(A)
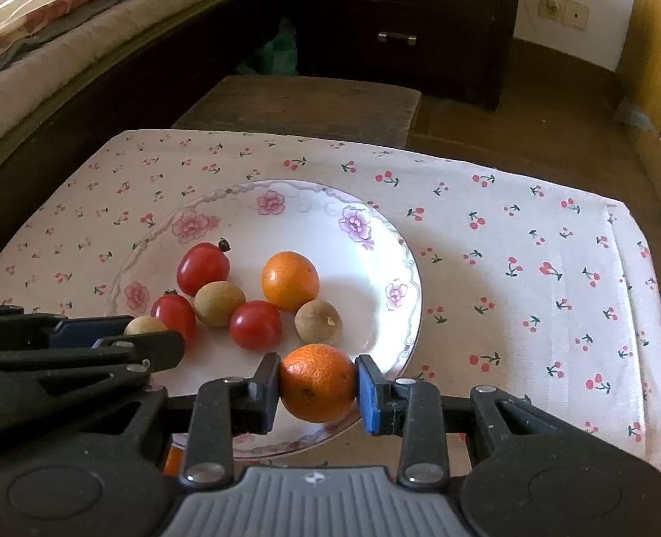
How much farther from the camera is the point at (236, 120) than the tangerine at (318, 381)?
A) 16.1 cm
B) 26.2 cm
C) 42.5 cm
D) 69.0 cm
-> B
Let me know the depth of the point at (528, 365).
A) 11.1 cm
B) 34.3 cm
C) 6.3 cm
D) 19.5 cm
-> D
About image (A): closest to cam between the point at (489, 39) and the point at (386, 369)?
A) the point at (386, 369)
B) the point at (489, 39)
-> A
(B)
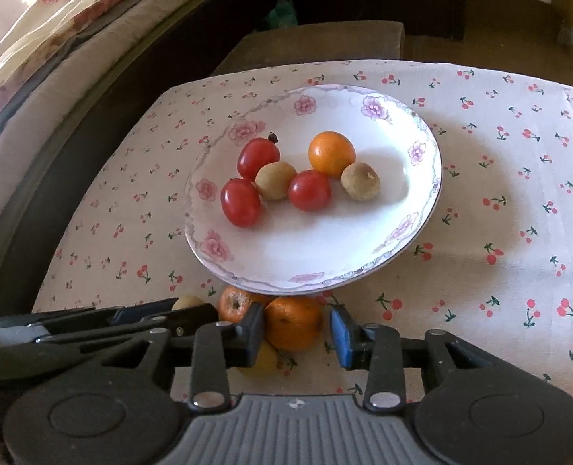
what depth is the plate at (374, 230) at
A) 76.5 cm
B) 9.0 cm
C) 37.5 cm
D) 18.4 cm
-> D
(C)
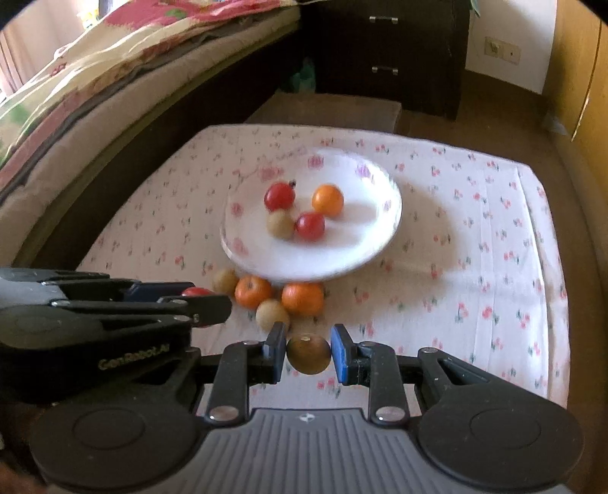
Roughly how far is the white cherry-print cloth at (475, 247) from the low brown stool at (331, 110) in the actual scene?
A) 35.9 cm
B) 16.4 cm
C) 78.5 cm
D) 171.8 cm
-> A
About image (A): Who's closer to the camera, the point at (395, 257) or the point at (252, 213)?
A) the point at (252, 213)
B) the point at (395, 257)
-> B
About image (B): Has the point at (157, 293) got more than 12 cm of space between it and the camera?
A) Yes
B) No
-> A
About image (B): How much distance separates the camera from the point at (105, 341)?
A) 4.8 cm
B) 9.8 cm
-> B
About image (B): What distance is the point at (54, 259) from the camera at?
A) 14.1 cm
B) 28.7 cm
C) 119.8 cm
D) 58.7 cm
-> B
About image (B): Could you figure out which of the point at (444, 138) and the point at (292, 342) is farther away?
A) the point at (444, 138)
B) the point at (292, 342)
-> A
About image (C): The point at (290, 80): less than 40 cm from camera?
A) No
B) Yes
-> A
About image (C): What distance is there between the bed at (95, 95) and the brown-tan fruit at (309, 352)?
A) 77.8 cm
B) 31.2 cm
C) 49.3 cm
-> C
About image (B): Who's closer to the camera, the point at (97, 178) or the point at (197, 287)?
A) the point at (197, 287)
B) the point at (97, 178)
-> A
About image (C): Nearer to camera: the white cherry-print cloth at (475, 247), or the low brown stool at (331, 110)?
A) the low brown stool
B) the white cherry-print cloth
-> B
